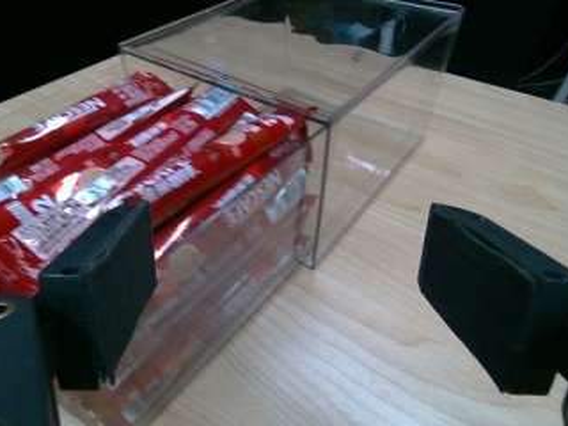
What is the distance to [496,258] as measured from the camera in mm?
77

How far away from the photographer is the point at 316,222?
0.735ft

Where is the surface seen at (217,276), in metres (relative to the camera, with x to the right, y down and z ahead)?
(-0.030, 0.028, 0.171)

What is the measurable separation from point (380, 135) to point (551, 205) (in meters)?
0.156

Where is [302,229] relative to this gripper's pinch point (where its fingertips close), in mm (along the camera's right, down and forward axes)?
(10, 3, 115)

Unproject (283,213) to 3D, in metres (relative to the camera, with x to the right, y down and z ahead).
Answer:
(-0.001, 0.000, 0.194)

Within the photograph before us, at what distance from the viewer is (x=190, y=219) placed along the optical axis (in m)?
0.148

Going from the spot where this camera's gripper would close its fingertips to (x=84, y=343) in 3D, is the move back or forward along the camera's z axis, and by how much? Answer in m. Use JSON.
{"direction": "back", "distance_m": 0.049}

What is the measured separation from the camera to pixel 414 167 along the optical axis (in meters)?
0.333

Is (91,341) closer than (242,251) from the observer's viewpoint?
Yes

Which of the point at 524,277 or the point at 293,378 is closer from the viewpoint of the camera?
the point at 524,277

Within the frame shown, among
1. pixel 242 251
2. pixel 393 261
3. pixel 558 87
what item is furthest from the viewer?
pixel 558 87

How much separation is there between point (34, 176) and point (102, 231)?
4.89 inches

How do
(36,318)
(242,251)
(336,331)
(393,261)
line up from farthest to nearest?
(393,261) > (336,331) > (242,251) > (36,318)

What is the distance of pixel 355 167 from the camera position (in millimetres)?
232

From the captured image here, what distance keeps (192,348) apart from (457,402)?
5.28 inches

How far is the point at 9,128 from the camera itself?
36.9 cm

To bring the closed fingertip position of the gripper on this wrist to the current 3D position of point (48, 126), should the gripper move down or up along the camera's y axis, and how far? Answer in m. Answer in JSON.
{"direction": "up", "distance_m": 0.049}

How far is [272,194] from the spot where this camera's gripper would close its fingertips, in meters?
0.073

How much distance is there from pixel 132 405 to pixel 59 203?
9.3 cm

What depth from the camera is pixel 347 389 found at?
0.656 ft

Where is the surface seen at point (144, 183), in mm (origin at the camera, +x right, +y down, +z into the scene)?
(-50, -11, 135)

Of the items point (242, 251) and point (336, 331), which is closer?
point (242, 251)

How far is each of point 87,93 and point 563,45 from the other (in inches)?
78.66

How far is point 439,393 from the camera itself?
20.1 cm

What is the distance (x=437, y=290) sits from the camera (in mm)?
96
